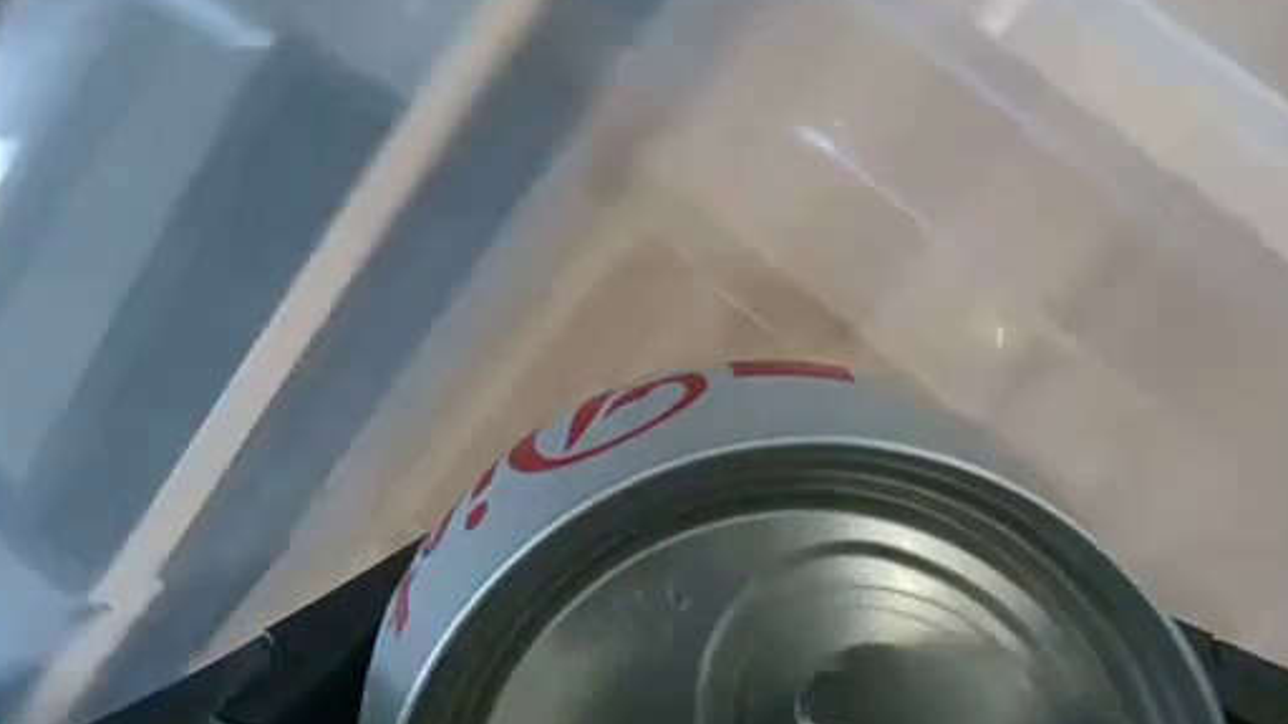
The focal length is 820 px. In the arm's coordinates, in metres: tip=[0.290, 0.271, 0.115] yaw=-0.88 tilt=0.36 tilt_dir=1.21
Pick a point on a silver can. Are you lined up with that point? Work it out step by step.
Silver can: at (797, 647)
Going straight down, the gripper lands at: (715, 569)
Error right in the image ≈ 0.011 m
Error up in the image ≈ 0.002 m
Image right, in the arm's axes = (cos(yaw), sin(yaw)) = (cos(-0.88), sin(-0.88)) = (0.637, -0.771)
Image up, in the arm's axes = (-sin(yaw), cos(yaw)) = (0.771, 0.637)
Move = error right × image right + error up × image up = 0.011 × (0.637, -0.771) + 0.002 × (0.771, 0.637) = (0.009, -0.007) m
Goal = tip + move = (0.290, 0.271) + (0.009, -0.007) = (0.299, 0.264) m
Length of the move = √(0.009² + (-0.007)²) = 0.011 m
Lined up (within 0.02 m)? 0.011 < 0.02, so yes
